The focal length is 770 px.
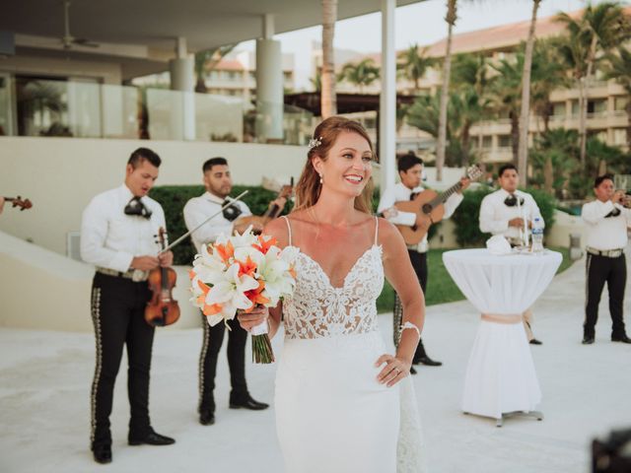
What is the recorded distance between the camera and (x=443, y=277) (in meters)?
15.7

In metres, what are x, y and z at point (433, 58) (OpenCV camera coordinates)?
(9.51, -14.36, 62.12)

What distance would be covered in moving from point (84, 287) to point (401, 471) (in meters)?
7.42

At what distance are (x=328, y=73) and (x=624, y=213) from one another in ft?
19.7

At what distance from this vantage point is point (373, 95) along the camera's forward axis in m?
26.1

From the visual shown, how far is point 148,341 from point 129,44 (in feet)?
69.1

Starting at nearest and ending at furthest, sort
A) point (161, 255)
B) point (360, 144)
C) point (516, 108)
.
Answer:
point (360, 144) < point (161, 255) < point (516, 108)

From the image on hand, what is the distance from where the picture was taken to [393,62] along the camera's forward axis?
16.7 m

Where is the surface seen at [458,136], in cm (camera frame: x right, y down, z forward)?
(1012, -706, 5431)

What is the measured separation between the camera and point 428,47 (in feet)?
207

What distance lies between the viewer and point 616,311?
31.0ft

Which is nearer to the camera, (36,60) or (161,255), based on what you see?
(161,255)

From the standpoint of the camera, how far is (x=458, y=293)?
13.9 meters

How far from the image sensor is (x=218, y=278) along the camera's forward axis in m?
2.79

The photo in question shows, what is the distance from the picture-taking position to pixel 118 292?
5461mm

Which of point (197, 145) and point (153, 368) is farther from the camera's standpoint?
point (197, 145)

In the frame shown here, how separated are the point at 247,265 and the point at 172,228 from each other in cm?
1138

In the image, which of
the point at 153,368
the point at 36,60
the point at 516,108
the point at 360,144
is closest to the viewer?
the point at 360,144

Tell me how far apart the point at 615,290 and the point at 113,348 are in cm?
642

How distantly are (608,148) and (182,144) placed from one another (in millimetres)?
37003

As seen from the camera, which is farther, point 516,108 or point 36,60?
point 516,108

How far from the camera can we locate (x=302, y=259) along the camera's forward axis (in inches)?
126

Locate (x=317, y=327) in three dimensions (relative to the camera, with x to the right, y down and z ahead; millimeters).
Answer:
(10, 383, 3234)
